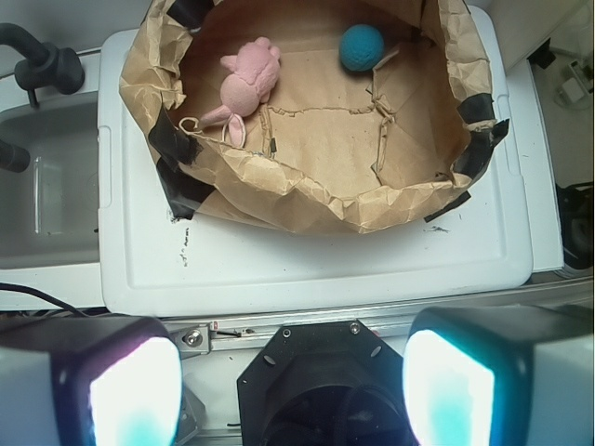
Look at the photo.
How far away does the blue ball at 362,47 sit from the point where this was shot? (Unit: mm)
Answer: I'd estimate 256 mm.
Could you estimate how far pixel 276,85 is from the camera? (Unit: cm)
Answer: I'd estimate 28.1 cm.
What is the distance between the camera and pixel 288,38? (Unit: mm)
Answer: Close to 278 mm.
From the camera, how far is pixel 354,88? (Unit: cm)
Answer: 27.9 cm from the camera.
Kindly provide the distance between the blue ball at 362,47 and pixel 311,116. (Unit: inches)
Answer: That's roughly 2.8 in.
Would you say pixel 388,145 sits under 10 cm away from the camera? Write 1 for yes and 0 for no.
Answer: 0
